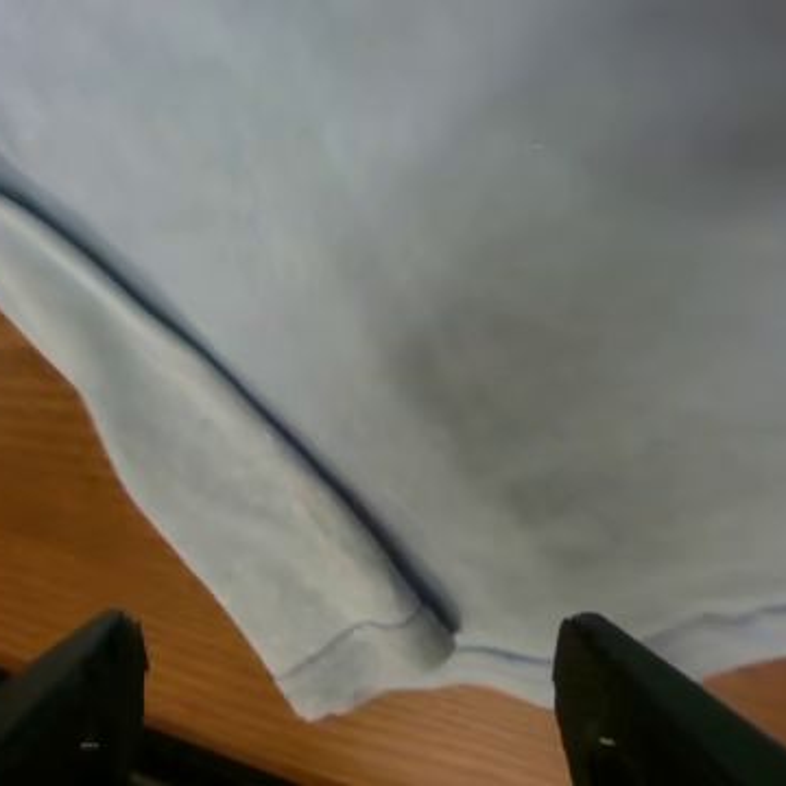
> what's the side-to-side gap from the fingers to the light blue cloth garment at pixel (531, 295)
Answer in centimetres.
Right by 4.0cm.
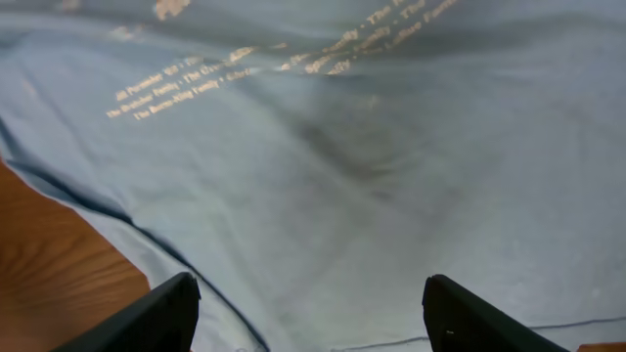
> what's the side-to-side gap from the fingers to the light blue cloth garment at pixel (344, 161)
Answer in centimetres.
Right by 2.2cm.
